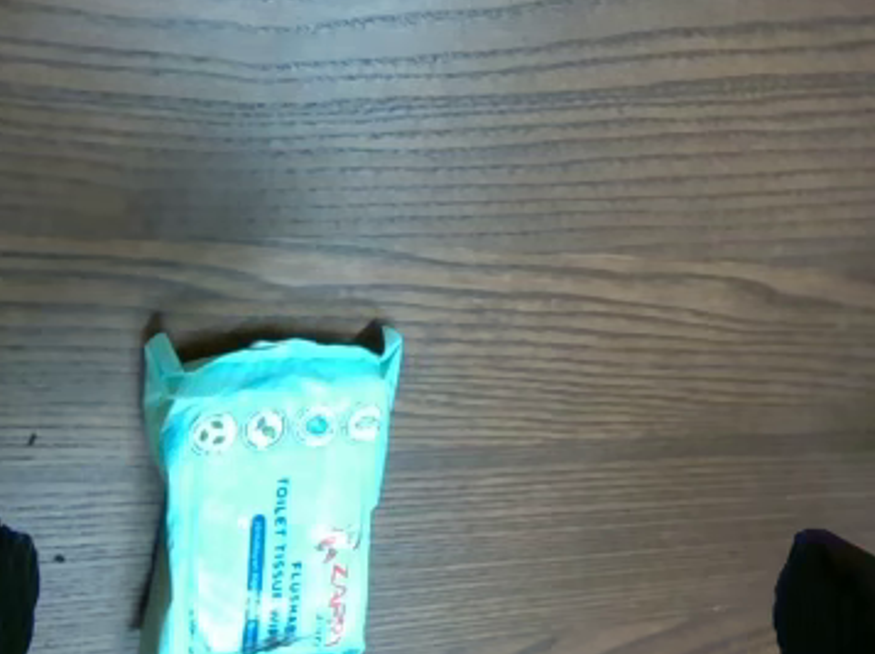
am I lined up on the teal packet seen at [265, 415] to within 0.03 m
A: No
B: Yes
A
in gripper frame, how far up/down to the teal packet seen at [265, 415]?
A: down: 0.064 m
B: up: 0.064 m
A
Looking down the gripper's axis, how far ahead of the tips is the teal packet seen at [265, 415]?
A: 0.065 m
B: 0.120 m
B
